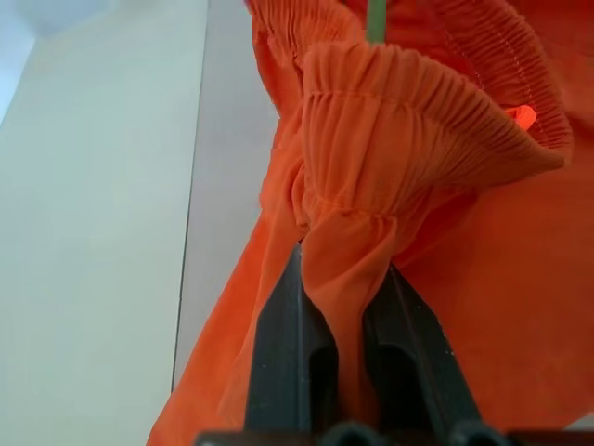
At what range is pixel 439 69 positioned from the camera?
6.0 centimetres

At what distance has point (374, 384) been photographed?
6.5 centimetres

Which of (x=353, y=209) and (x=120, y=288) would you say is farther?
(x=120, y=288)

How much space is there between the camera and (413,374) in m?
0.060

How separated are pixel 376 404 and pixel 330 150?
4.6 centimetres

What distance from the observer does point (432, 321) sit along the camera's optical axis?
6.5 centimetres

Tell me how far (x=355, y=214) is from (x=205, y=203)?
0.291 m

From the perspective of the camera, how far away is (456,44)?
0.098 metres

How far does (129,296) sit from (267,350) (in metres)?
0.308

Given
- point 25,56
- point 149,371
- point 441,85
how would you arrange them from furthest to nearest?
point 25,56 → point 149,371 → point 441,85

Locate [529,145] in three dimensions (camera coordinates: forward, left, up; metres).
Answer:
(0.071, -0.045, 0.015)

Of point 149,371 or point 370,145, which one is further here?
point 149,371

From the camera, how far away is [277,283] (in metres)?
0.071

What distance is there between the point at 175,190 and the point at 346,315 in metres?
0.333

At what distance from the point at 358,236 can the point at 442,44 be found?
69 mm

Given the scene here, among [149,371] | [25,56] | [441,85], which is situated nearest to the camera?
[441,85]

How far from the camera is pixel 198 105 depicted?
416 millimetres

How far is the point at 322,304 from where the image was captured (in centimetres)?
6.4

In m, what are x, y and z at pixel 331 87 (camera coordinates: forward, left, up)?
(0.064, -0.006, 0.024)

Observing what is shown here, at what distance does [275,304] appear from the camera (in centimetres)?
6.7

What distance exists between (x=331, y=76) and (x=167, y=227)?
31.4cm

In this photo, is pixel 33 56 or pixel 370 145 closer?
pixel 370 145

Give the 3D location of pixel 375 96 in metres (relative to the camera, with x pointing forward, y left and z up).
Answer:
(0.061, -0.013, 0.021)
